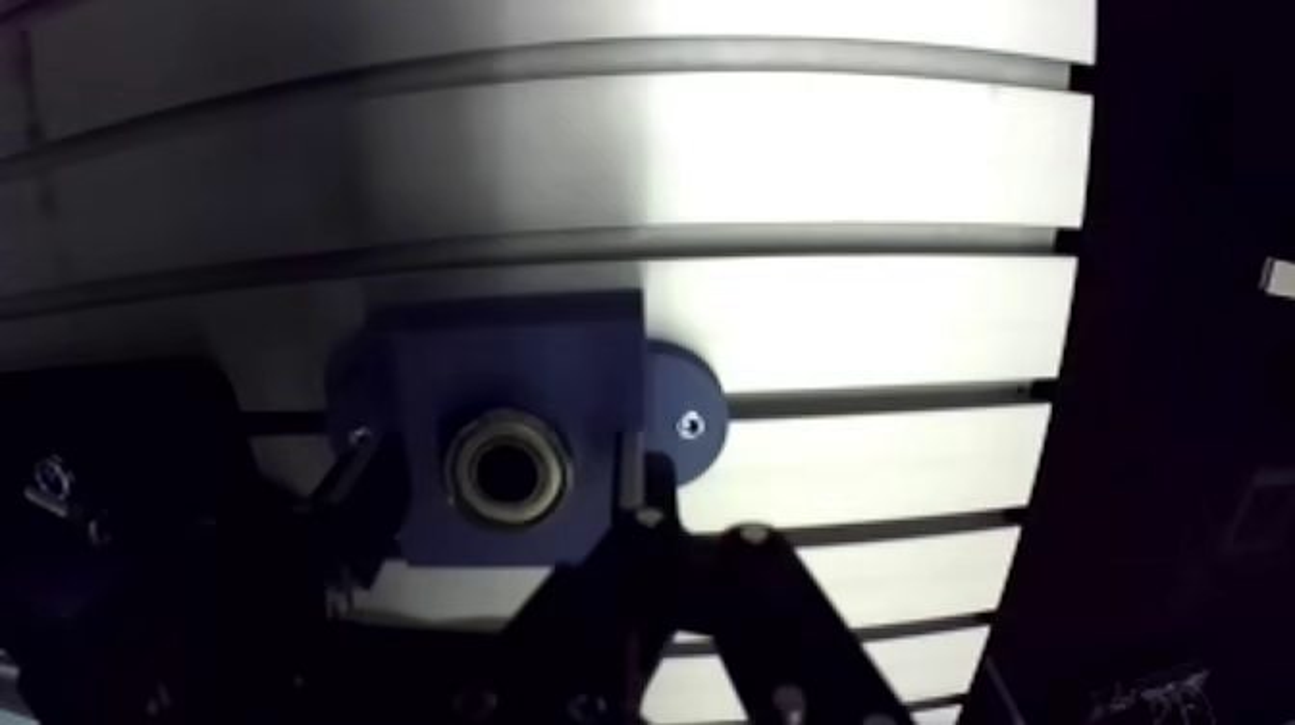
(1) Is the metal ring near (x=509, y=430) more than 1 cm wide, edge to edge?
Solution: Yes.
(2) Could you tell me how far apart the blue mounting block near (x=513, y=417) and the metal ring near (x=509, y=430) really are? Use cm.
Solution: 0.4 cm.
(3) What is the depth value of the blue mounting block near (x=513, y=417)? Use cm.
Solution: 18.3 cm.
